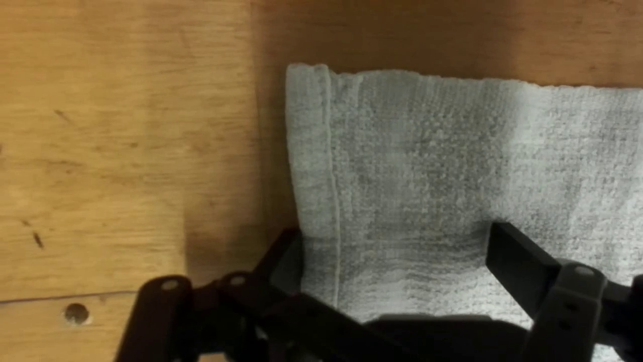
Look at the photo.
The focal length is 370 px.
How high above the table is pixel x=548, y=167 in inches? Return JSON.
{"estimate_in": 0.0}

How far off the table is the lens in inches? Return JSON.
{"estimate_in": 5.8}

